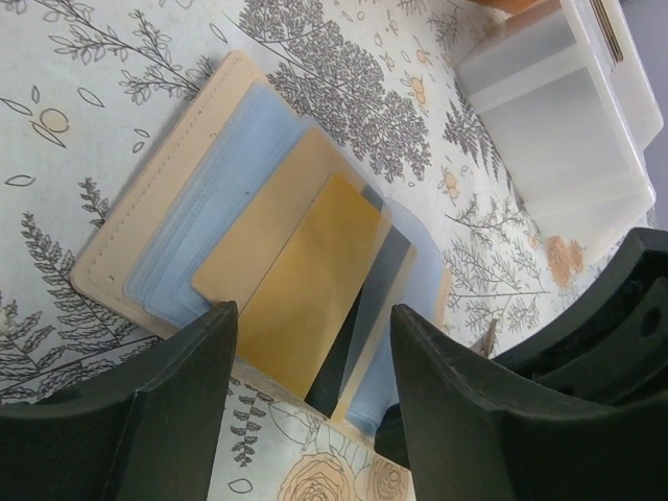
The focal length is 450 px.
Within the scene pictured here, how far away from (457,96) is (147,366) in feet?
0.909

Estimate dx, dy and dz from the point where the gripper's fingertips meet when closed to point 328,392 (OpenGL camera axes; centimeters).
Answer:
(0.4, -3.4, -2.3)

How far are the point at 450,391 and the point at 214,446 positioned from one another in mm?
66

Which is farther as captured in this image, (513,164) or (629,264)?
(513,164)

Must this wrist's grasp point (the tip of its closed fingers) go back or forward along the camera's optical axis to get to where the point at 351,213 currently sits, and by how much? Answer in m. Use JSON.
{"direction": "forward", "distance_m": 0.045}

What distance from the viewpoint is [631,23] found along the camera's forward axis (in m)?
0.739

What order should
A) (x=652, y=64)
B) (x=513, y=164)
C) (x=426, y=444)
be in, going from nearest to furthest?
1. (x=426, y=444)
2. (x=513, y=164)
3. (x=652, y=64)

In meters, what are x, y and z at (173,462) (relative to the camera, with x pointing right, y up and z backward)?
(-0.031, -0.041, -0.084)

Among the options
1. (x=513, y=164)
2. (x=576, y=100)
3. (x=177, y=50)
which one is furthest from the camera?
(x=513, y=164)

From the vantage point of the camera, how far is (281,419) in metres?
0.163

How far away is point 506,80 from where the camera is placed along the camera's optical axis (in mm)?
286

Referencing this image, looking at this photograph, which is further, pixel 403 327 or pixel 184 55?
pixel 184 55

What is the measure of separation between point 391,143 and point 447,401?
0.586 feet

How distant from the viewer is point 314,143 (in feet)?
0.629

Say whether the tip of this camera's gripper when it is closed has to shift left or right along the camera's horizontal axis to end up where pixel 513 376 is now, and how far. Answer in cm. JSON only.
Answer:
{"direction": "right", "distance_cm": 4.1}

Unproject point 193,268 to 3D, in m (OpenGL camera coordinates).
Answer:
(-0.048, -0.006, -0.151)

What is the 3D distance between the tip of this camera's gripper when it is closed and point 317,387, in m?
0.037

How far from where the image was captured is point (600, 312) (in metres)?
0.142

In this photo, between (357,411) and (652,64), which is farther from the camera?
(652,64)

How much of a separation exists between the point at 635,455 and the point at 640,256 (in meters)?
0.113

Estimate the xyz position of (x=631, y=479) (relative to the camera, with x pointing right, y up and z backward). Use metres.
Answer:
(0.027, -0.021, -0.041)

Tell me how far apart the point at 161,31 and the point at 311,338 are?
125 millimetres

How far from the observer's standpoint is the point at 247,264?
16.1cm

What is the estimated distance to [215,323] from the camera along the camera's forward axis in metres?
0.119

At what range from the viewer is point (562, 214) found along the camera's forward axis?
1.073 ft

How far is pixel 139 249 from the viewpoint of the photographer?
0.140 m
